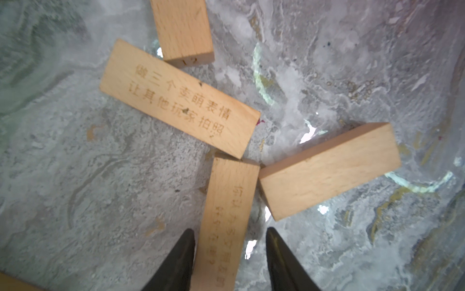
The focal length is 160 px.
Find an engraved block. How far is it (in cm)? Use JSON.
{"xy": [228, 214], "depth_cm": 8.7}
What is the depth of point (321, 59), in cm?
9.4
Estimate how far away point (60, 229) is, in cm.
9.6
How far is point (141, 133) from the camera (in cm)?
9.3
